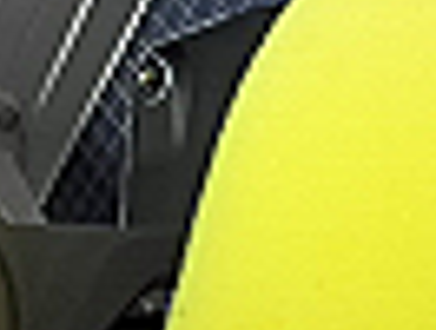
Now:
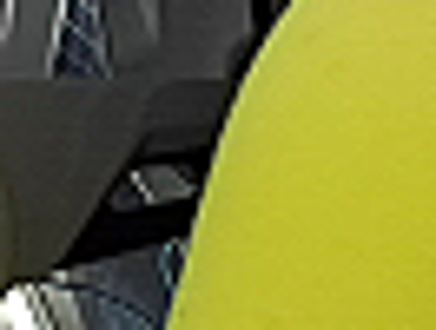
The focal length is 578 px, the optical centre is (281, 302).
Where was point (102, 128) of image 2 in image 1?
[119, 272]
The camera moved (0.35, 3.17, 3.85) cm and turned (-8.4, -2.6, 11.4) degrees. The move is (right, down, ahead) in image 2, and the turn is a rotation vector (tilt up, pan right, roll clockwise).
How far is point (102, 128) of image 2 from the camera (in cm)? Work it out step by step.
Match in image 1: (119, 272)
Lens distortion: small
Corrected for the turn = (119, 272) rotated by (8.4, 2.6, -11.4) degrees = (134, 218)
Shift in y = 218 - 128 = 90 px
Pixels from centre = 218 - 302 = -84 px
Depth = (focal length × move down - pixels from centre × move ahead) / shift = (578 × 3.17 - (-84) × 3.85) / 90 = (1832.26 - (-323.4)) / 90 = 2155.66 / 90 = 24.0 cm
